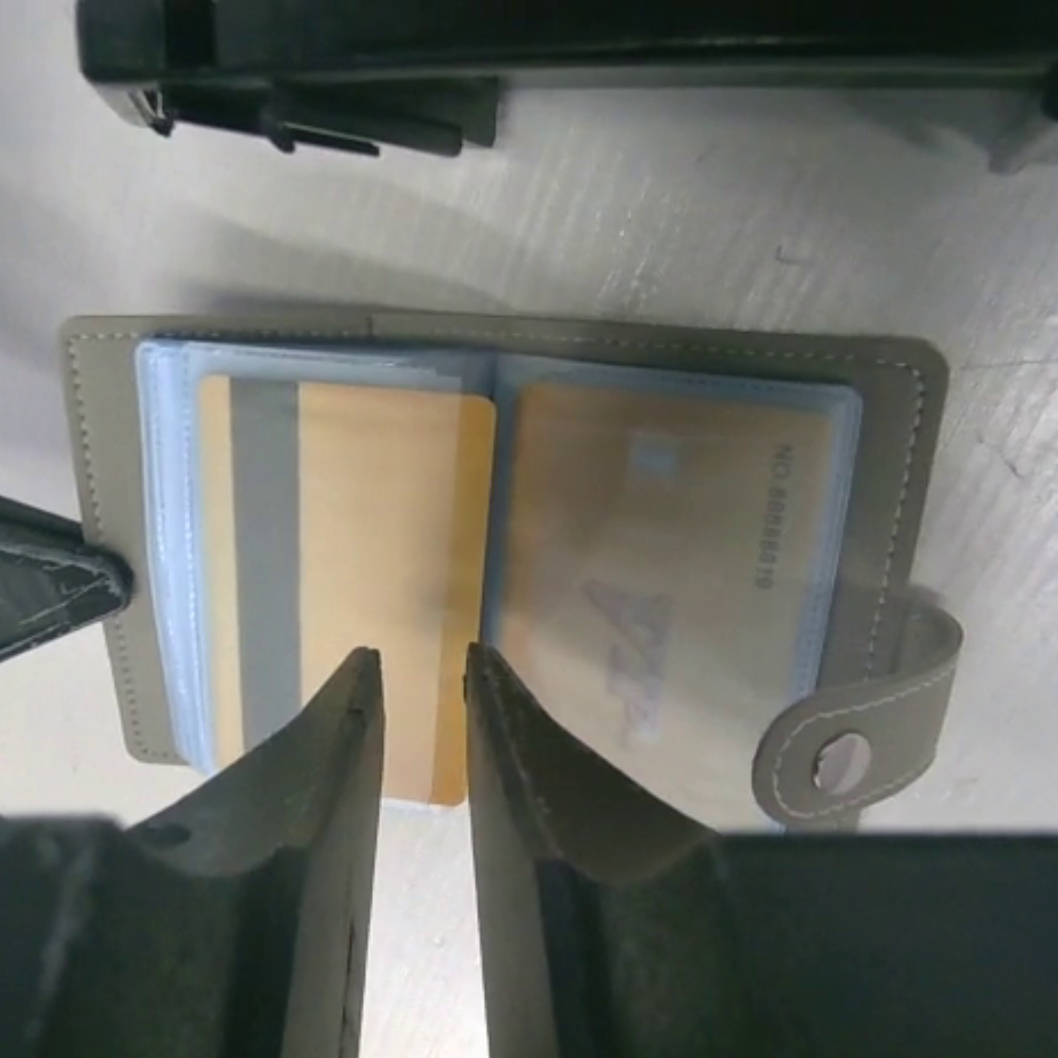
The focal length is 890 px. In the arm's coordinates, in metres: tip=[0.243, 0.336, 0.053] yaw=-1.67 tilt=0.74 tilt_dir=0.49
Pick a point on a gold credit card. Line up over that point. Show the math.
Gold credit card: pixel (666, 595)
Going straight down, the gripper lands at: (472, 618)
Error right in the image ≈ 0.031 m
Error up in the image ≈ 0.003 m
Image right, in the arm's axes = (cos(yaw), sin(yaw)) = (cos(-1.67), sin(-1.67)) = (-0.099, -0.995)
Image up, in the arm's axes = (-sin(yaw), cos(yaw)) = (0.995, -0.099)
Move = error right × image right + error up × image up = 0.031 × (-0.099, -0.995) + 0.003 × (0.995, -0.099) = (0.000, -0.031) m
Target = tip + move = (0.243, 0.336) + (0.000, -0.031) = (0.243, 0.305) m
Distance to move = √(0.000² + (-0.031)²) = 0.031 m
Already lined up (within 0.02 m)? 0.031 ≥ 0.02, so no
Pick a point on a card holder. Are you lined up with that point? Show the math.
Card holder: pixel (858, 741)
Going straight down, the gripper lands at: (472, 618)
Error right in the image ≈ 0.067 m
Error up in the image ≈ -0.004 m
Image right, in the arm's axes = (cos(yaw), sin(yaw)) = (cos(-1.67), sin(-1.67)) = (-0.099, -0.995)
Image up, in the arm's axes = (-sin(yaw), cos(yaw)) = (0.995, -0.099)
Move = error right × image right + error up × image up = 0.067 × (-0.099, -0.995) + (-0.004) × (0.995, -0.099) = (-0.011, -0.066) m
Target = tip + move = (0.243, 0.336) + (-0.011, -0.066) = (0.232, 0.270) m
Distance to move = √((-0.011)² + (-0.066)²) = 0.067 m
Lined up (within 0.02 m)? 0.067 ≥ 0.02, so no
